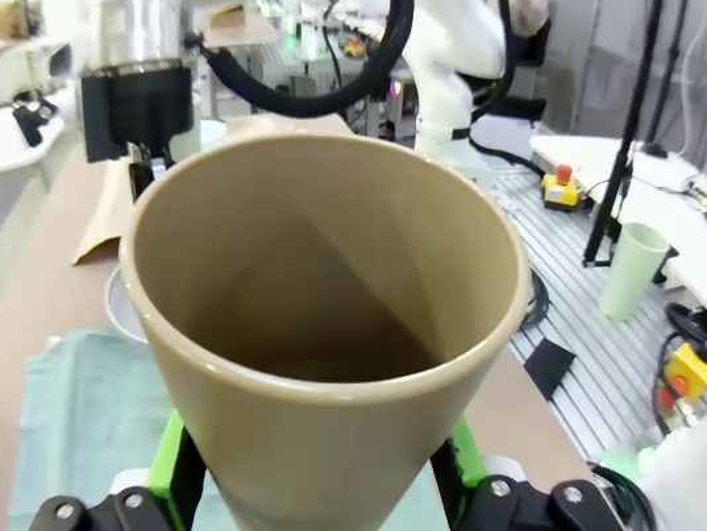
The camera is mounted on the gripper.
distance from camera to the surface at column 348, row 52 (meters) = 2.23
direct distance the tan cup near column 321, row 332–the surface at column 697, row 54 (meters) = 3.27
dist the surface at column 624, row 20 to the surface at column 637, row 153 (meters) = 2.27
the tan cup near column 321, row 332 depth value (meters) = 0.15
